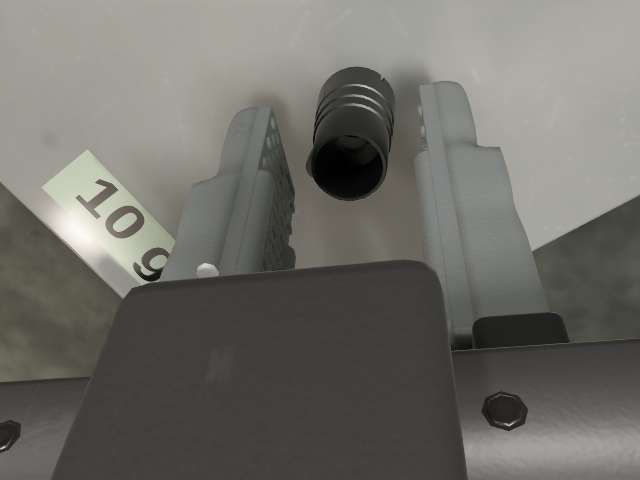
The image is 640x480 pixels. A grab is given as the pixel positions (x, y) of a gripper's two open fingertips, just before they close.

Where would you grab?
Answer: [[275, 109], [432, 126]]

